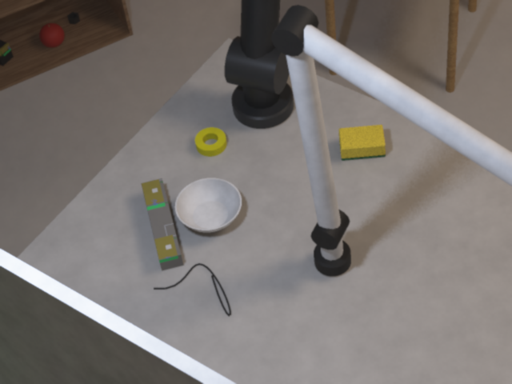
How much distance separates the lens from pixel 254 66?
7.642 ft

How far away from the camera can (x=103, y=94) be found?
3.855 m

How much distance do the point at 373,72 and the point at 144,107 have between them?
2.158 meters

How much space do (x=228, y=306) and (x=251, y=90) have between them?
47.5cm

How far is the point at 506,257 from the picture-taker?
7.131 feet

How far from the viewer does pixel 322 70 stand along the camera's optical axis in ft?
12.569

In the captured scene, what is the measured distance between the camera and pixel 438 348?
206.4 centimetres

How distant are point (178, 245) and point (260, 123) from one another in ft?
1.142

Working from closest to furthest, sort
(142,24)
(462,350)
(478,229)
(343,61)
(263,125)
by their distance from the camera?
(343,61) < (462,350) < (478,229) < (263,125) < (142,24)

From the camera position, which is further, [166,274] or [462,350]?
[166,274]

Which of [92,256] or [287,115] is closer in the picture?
[92,256]

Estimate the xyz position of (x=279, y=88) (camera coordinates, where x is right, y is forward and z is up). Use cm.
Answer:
(4.7, 237.0, 20.8)

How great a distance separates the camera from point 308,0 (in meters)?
4.051

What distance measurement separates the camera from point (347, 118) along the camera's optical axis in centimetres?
243.1

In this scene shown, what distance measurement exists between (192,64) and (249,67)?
1593mm

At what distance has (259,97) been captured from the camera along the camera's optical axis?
94.31 inches

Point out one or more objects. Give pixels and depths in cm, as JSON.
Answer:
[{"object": "bowl", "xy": [208, 205], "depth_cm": 231.3}]

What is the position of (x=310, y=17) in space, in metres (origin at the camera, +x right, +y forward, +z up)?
(0.081, 1.760, 0.261)
